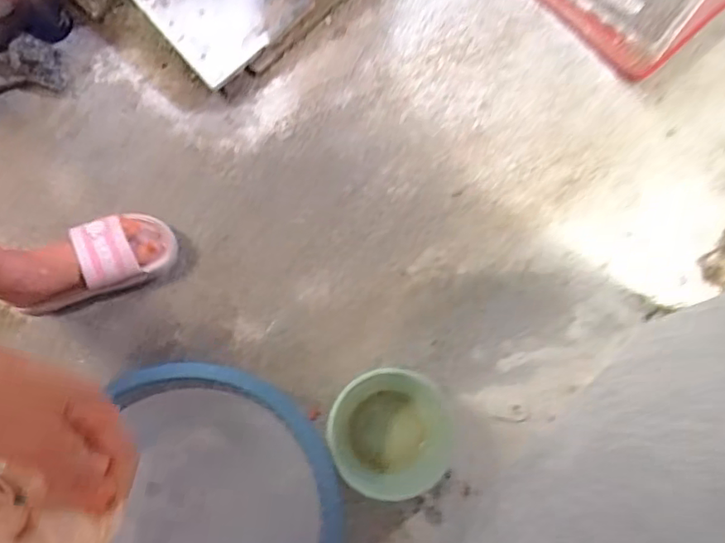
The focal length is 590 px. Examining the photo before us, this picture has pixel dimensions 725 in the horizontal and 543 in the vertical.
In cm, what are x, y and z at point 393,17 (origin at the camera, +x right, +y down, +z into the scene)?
(4.8, -38.8, 90.0)

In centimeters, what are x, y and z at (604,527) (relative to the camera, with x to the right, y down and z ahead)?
(20.3, 21.4, 49.2)

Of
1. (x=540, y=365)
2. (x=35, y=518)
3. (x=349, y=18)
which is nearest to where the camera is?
(x=35, y=518)

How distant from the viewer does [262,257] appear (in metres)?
0.85

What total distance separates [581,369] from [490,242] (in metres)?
0.21

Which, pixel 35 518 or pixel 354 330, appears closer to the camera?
pixel 35 518

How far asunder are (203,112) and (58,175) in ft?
0.77

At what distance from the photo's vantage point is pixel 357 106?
900mm

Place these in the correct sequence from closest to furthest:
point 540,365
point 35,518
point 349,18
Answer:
1. point 35,518
2. point 540,365
3. point 349,18

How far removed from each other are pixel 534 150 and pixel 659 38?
0.27 m

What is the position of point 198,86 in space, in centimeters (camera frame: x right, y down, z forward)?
(-24.9, -28.0, 89.1)

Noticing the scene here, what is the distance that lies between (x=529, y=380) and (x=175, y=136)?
62.3 cm

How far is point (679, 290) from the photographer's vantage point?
32.27 inches

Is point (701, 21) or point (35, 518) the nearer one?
point (35, 518)

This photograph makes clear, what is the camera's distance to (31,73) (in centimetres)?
88.3

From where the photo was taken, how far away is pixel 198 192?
0.86 m

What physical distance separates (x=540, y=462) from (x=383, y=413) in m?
0.21

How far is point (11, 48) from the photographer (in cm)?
87.2

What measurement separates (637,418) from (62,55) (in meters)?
0.94

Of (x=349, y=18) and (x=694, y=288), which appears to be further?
(x=349, y=18)

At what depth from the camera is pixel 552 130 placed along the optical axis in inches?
34.18

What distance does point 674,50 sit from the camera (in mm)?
900

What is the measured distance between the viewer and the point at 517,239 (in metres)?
0.84
